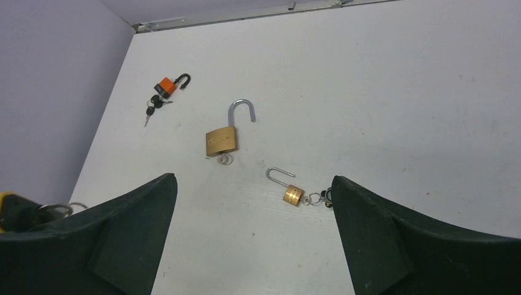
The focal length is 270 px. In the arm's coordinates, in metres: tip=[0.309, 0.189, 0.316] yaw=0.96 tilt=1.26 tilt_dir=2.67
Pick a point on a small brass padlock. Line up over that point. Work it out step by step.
Small brass padlock: at (221, 137)
Where the gripper would land: (335, 222)
Gap right in the image ≈ -0.205 m
Gap up in the image ≈ 0.171 m
Image right, in the arm's axes = (cos(yaw), sin(yaw)) = (cos(0.96), sin(0.96)) = (0.574, 0.819)
Image up, in the arm's axes = (-sin(yaw), cos(yaw)) = (-0.819, 0.574)
Move = gap right · image right + gap up · image up = -0.205 · (0.574, 0.819) + 0.171 · (-0.819, 0.574) = (-0.258, -0.070) m
Goal = tip + move = (0.309, 0.189) + (-0.258, -0.070) = (0.051, 0.119) m
Length of the move = √((-0.258)² + (-0.070)²) = 0.267 m
Lined up to begin with (within 0.02 m)? 0.267 ≥ 0.02, so no
